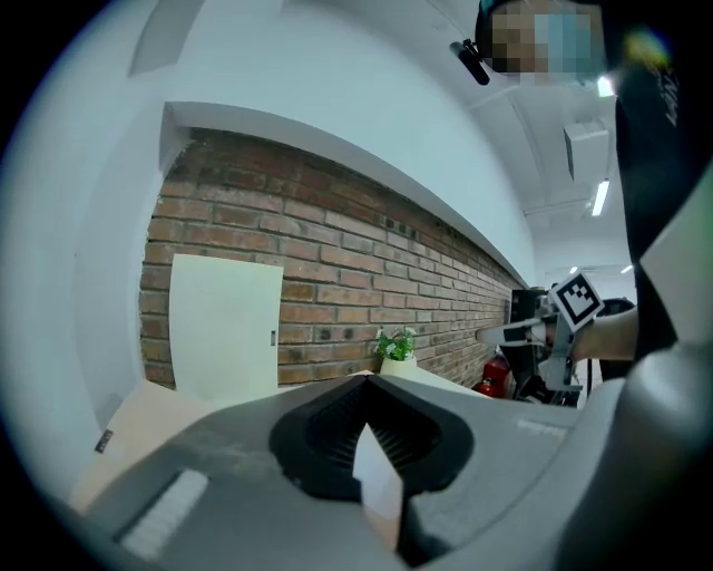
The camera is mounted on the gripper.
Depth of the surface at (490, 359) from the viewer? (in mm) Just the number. 1241
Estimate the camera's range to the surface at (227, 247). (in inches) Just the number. 13.7
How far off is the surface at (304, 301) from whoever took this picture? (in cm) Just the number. 45.0
